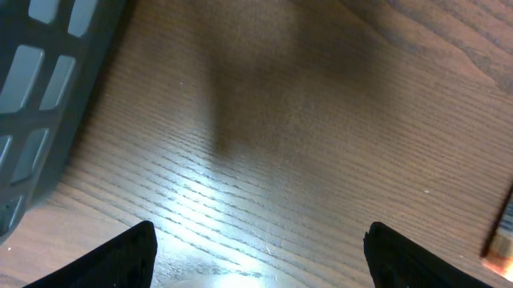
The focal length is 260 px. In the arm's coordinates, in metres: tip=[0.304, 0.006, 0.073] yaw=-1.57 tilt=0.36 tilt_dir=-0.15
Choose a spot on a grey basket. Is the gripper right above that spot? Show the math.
Grey basket: pixel (56, 31)
Going straight down, the gripper lands at: (249, 181)
Gap right in the image: about -0.086 m
Gap up in the image: about 0.080 m
Image right, in the arm's axes = (cos(yaw), sin(yaw)) = (cos(-1.57), sin(-1.57)) = (0.001, -1.000)
Image up, in the arm's axes = (-sin(yaw), cos(yaw)) = (1.000, 0.001)
Move = gap right * image right + gap up * image up = -0.086 * (0.001, -1.000) + 0.080 * (1.000, 0.001) = (0.080, 0.086) m
New position = tip + move = (0.304, 0.006) + (0.080, 0.086) = (0.384, 0.092) m
Length of the move = sqrt(0.080^2 + 0.086^2) = 0.117 m
Lined up (within 0.02 m)? 0.117 >= 0.02, so no
